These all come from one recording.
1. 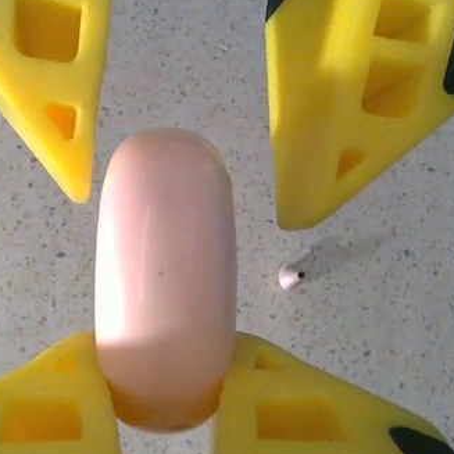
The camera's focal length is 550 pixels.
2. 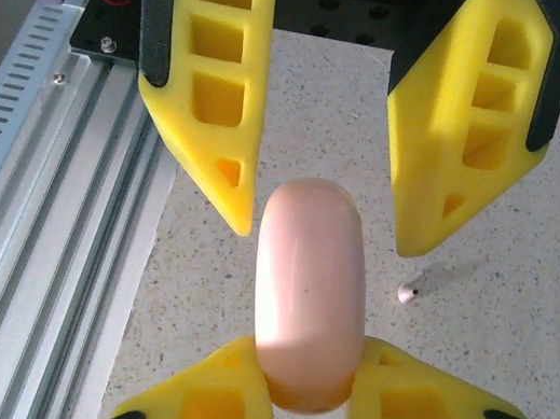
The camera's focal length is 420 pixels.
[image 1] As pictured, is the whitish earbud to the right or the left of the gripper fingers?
right
